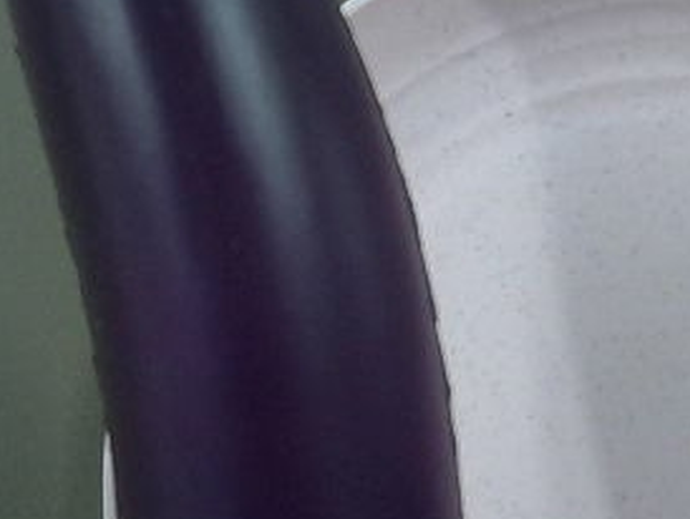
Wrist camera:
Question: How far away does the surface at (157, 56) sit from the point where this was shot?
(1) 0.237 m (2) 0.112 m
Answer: (2) 0.112 m

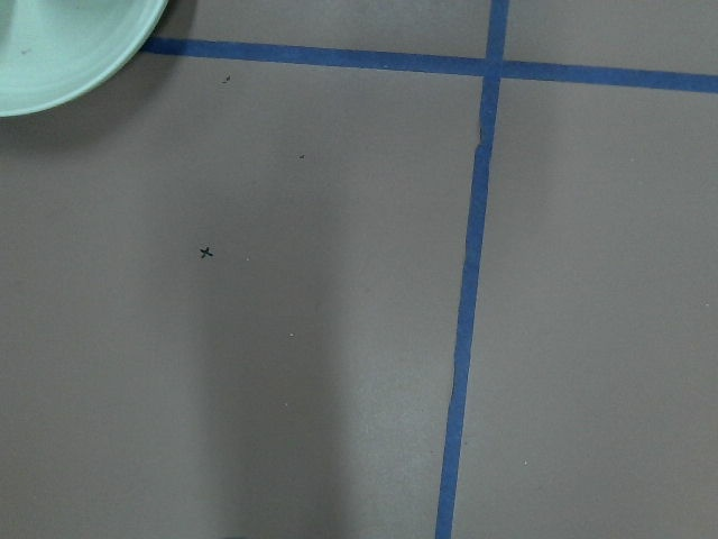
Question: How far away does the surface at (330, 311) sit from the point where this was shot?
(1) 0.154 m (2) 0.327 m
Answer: (2) 0.327 m

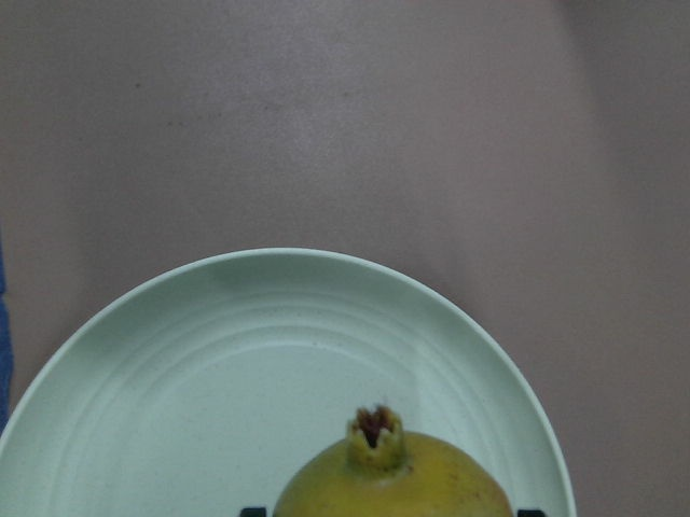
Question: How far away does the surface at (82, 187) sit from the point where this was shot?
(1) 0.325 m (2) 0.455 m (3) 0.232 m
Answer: (3) 0.232 m

